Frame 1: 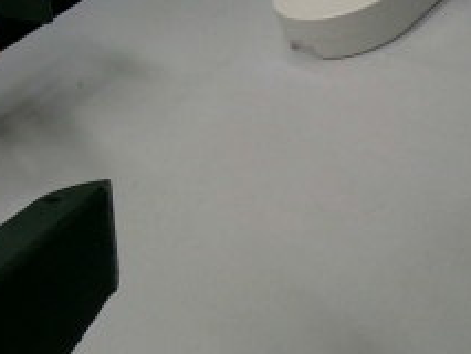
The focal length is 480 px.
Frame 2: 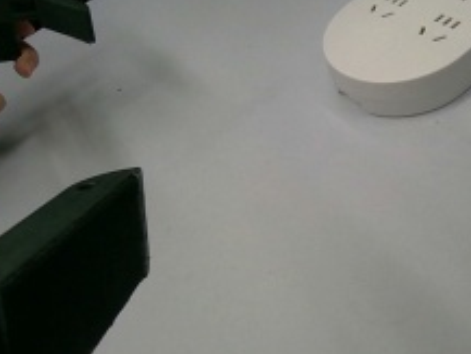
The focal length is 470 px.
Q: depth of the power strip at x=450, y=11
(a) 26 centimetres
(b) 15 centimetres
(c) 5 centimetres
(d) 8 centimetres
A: a
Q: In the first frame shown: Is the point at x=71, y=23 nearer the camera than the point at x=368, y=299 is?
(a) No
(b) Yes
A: a
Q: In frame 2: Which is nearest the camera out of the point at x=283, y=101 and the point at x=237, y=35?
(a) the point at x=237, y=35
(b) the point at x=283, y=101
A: b
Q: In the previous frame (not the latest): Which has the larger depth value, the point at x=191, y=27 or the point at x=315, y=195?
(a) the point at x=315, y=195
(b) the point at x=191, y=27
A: b
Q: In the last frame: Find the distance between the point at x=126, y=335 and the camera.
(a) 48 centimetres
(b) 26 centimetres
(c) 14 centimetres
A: b
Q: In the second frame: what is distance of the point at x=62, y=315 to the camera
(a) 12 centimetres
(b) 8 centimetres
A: b
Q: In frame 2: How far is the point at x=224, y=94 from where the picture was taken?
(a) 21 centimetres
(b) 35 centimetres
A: b
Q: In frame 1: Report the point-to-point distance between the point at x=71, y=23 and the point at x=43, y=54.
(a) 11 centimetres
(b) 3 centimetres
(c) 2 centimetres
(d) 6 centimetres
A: d
